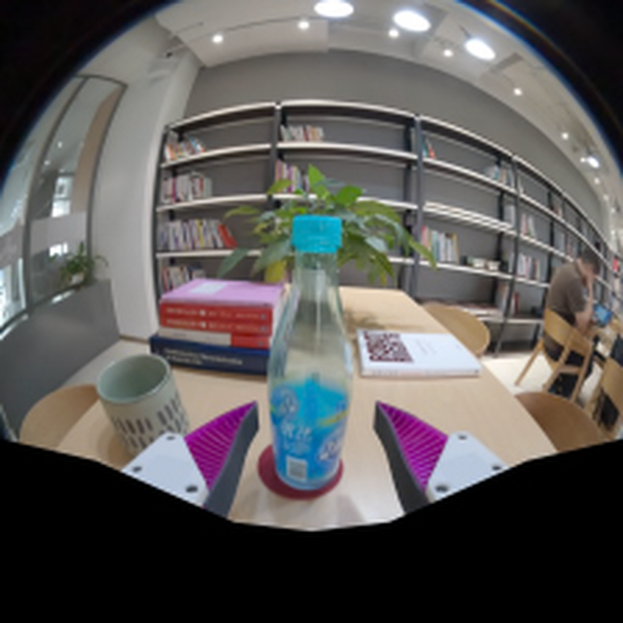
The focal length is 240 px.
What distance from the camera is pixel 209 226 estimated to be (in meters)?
1.79

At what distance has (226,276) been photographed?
6.931 ft

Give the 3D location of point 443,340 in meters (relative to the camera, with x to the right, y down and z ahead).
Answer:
(0.292, 0.067, 0.483)

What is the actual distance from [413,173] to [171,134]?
2.29 metres

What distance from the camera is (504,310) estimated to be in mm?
1766

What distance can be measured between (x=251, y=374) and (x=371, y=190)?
1.91 m

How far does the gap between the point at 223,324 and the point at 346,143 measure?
200.9cm

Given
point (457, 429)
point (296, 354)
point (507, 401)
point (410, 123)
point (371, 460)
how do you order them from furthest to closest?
point (410, 123), point (507, 401), point (457, 429), point (371, 460), point (296, 354)

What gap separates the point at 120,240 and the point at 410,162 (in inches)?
104.35

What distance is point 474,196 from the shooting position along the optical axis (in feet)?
5.65

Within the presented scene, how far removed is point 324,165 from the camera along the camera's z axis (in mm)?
1773

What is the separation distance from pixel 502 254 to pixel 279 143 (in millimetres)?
2279

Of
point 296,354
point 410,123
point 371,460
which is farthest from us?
point 410,123

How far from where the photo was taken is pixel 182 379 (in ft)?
1.12

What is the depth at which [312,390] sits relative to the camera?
147 mm

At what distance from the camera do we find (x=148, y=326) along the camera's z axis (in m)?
1.90

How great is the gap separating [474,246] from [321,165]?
1.58 meters

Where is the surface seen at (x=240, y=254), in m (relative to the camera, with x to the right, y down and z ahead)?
(-0.160, -0.125, 0.516)

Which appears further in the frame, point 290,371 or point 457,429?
point 457,429

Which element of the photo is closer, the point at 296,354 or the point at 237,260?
the point at 296,354

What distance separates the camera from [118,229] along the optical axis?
1614mm

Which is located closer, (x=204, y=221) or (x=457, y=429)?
(x=457, y=429)

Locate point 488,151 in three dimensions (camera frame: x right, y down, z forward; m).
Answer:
(1.738, -1.574, 1.469)
